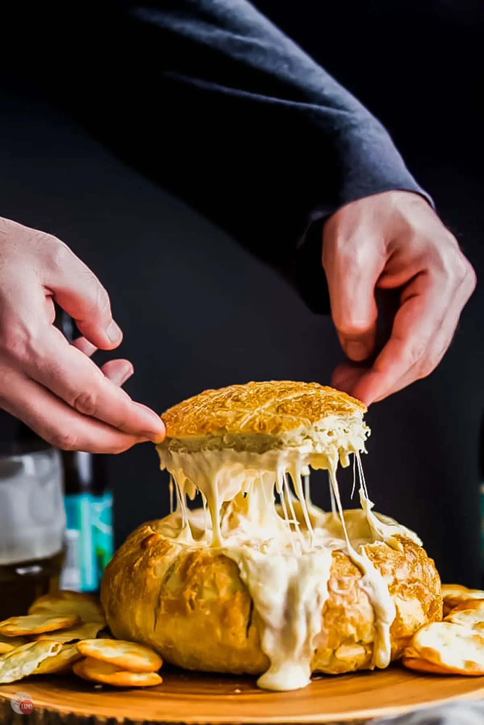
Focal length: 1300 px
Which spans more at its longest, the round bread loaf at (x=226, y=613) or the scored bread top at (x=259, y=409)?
The round bread loaf
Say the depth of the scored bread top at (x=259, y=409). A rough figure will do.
680 mm
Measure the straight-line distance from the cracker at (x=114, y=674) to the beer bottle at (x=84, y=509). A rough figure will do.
332 mm
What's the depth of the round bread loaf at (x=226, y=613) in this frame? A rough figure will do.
650 mm
